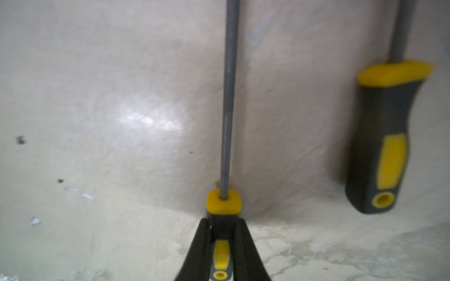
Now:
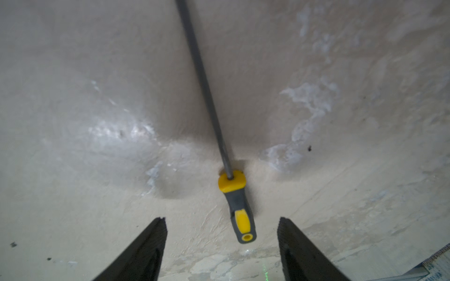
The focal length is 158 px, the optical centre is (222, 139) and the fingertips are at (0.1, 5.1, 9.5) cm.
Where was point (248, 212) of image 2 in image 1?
[407, 146]
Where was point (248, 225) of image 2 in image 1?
[396, 173]
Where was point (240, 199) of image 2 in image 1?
[404, 111]
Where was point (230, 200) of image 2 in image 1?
[385, 108]
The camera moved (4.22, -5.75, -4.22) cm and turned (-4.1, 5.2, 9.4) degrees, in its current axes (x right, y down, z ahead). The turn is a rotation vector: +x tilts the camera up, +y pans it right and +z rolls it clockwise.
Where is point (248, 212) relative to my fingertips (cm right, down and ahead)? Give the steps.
Match in image 1: (407, 146)
Lens distortion: small
With the camera's turn undone = (407, 146) rotated by (4.1, -5.2, -9.4) degrees = (375, 108)
Shift in x = 375 - 248 = 127 px
Pixels from centre = 375 - 222 = 153 px
Depth = (focal length × move right - pixels from centre × move ahead) / shift = (158 × 4.22 - 153 × (-4.22)) / 127 = (666.76 - (-645.66)) / 127 = 1312.42 / 127 = 10.3 cm
Right of the camera ≈ 1.7 cm
Down from the camera ≈ 4.5 cm
Offset = (right, down, depth) - fingertips = (1.7, 4.5, 10.3) - (0.1, 5.1, 9.5) = (1.6, -0.6, 0.8) cm
Between the fingers? maybe
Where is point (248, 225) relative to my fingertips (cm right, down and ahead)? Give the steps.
Match in image 1: (396, 173)
Lens distortion: small
With the camera's turn undone = (396, 173) rotated by (4.1, -5.2, -9.4) degrees = (368, 134)
Shift in x = 368 - 248 = 120 px
Pixels from centre = 368 - 222 = 146 px
Depth = (focal length × move right - pixels from centre × move ahead) / shift = (158 × 4.22 - 146 × (-4.22)) / 120 = (666.76 - (-616.12)) / 120 = 1282.88 / 120 = 10.7 cm
Right of the camera ≈ 1.8 cm
Down from the camera ≈ 5.4 cm
Offset = (right, down, depth) - fingertips = (1.8, 5.4, 10.7) - (0.1, 5.1, 9.5) = (1.7, 0.3, 1.2) cm
Between the fingers? maybe
